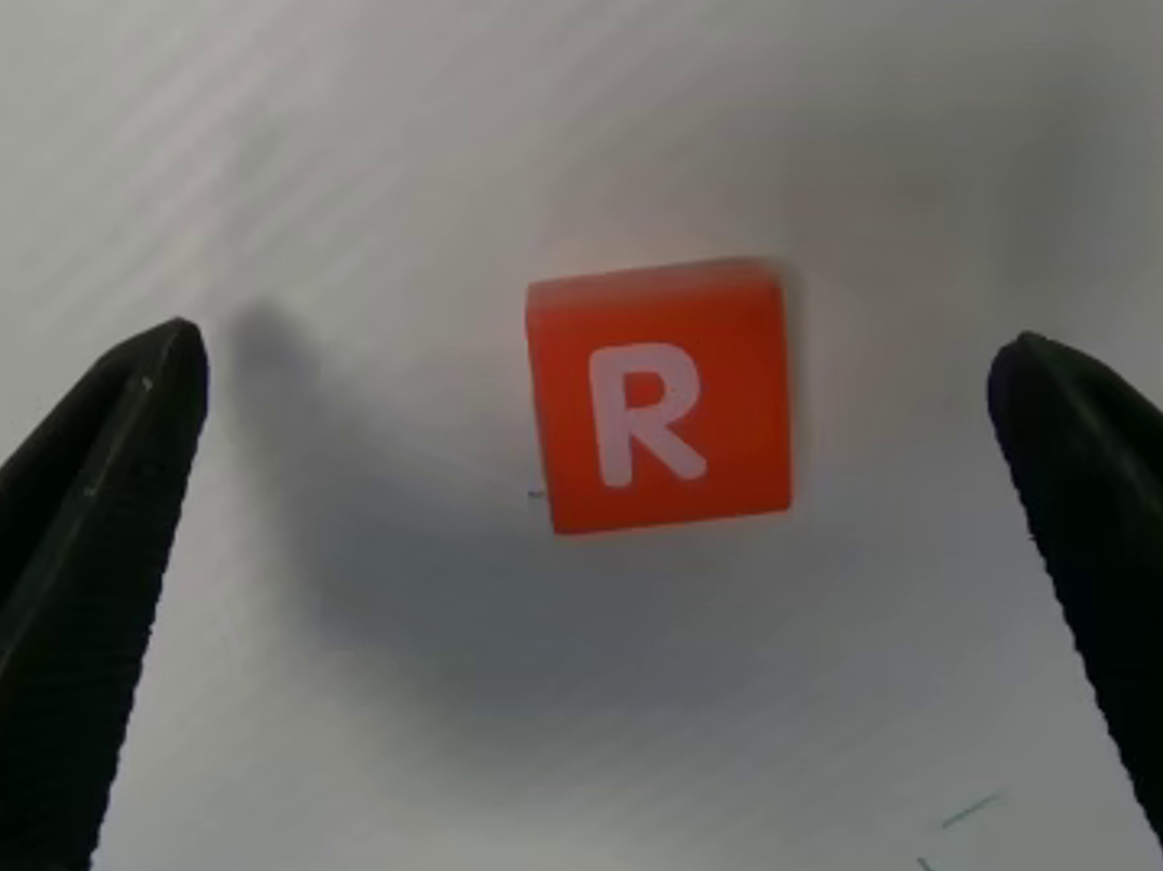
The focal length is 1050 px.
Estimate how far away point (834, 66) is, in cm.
12.5
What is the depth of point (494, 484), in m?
0.14
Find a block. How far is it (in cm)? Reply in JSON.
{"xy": [662, 338], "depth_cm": 12.0}
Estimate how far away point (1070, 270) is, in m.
0.13
